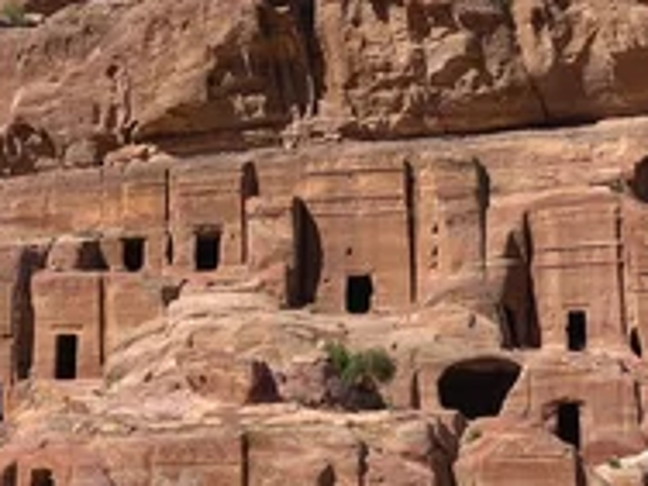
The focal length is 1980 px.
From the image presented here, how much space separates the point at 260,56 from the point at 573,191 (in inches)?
501

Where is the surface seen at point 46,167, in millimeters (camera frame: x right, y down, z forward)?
(-8692, -2362, 61826)

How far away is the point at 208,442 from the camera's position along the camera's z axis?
126ft

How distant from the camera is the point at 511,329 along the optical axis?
4980 cm

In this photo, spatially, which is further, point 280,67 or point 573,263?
point 280,67

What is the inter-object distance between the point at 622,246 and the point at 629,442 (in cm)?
662

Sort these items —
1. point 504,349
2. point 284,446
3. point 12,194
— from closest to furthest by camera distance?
point 284,446
point 504,349
point 12,194

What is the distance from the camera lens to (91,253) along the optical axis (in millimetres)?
53312

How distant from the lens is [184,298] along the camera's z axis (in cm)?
5018

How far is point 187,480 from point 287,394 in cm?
551

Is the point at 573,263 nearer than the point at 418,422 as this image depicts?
No

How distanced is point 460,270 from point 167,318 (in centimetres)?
762

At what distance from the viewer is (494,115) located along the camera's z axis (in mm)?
58399

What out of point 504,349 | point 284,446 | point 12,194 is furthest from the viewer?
point 12,194

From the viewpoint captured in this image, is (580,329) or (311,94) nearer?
(580,329)

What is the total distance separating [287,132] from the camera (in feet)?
196

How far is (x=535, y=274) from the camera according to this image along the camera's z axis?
50.5 m

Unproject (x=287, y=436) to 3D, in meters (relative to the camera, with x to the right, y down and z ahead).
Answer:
(-0.71, 3.68, 38.25)

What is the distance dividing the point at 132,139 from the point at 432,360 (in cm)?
1740

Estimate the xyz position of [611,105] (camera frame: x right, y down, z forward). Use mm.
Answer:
(8097, -3918, 56992)

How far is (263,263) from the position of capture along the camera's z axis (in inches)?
2033

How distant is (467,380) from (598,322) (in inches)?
139

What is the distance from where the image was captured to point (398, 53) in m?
58.7
